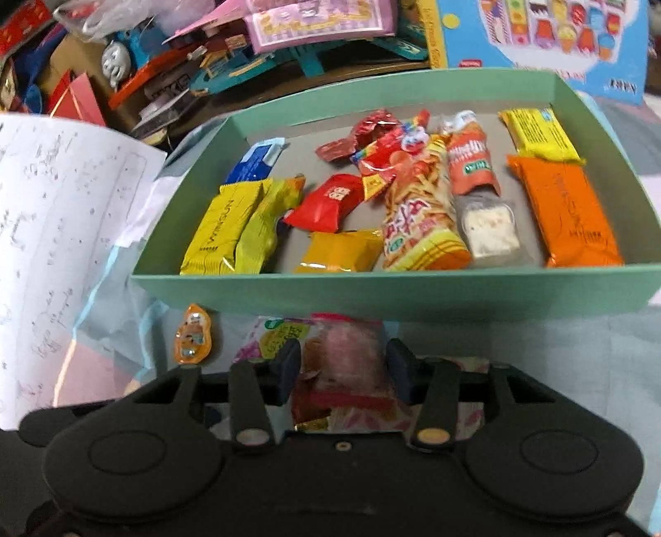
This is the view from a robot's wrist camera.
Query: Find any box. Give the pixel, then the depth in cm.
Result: (x=413, y=298), 16 cm
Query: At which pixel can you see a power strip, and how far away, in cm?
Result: power strip not found
